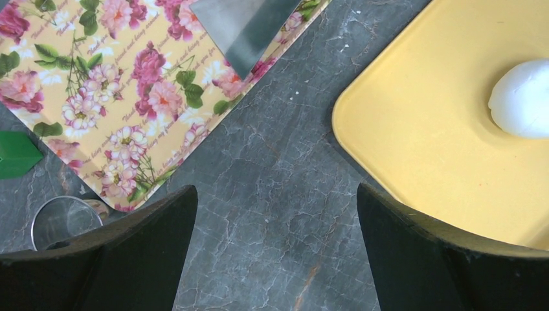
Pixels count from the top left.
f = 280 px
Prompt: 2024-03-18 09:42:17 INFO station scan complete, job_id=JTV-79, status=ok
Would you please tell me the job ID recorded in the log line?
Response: The job ID is JTV-79.

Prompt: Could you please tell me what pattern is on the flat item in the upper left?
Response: Pink flowers with green leaves

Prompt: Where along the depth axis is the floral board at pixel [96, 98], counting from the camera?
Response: 262mm

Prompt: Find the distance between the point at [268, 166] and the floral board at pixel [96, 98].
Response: 175mm

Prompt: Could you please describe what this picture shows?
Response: Between two dark gripper fingers is a dark grey veined surface, with a floral board, a grey flat item, a green object and a clear glass on the left, and a yellow tray holding a rounded white object on the right.

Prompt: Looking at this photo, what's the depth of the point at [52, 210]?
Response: 251mm

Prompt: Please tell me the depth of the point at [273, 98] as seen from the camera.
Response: 257mm

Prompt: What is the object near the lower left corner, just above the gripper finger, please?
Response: A clear glass

